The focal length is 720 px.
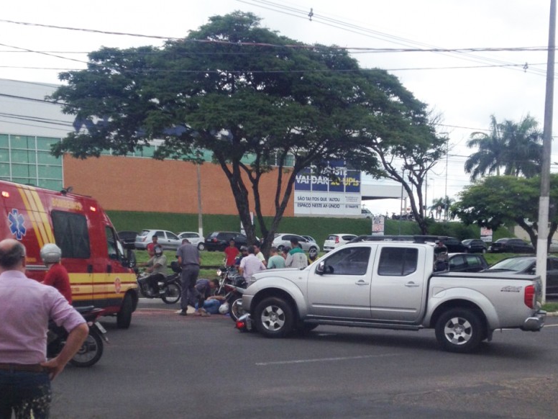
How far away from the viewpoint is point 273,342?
41.3 ft

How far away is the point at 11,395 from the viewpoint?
13.7ft

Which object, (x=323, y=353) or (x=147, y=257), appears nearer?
(x=323, y=353)

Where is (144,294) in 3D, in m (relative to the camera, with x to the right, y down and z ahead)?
(-3.52, 2.23, 18.99)

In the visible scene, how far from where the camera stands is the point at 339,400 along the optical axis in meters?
8.15

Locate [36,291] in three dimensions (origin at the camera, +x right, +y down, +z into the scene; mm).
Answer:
(-1419, 482, 4239)

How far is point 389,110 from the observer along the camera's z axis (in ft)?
89.3

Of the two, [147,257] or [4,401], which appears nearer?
[4,401]

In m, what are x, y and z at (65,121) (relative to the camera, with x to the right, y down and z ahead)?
(-14.64, -6.03, 49.58)

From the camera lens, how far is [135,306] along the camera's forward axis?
1488 cm

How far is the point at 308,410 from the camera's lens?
7679 millimetres

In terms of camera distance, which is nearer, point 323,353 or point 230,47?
point 323,353

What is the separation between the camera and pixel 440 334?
1196cm

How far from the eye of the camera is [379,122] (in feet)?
84.1

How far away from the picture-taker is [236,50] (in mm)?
25098

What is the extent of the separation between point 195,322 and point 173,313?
5.98 feet

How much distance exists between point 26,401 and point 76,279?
8649 mm

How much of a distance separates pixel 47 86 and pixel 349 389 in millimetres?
43852

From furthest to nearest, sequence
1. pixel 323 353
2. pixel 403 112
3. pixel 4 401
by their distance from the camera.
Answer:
pixel 403 112 → pixel 323 353 → pixel 4 401

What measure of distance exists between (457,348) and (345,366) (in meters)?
2.46

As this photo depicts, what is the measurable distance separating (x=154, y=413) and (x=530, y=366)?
20.0ft

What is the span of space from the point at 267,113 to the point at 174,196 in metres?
35.9

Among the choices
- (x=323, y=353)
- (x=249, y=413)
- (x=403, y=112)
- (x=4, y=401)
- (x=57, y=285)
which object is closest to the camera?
(x=4, y=401)
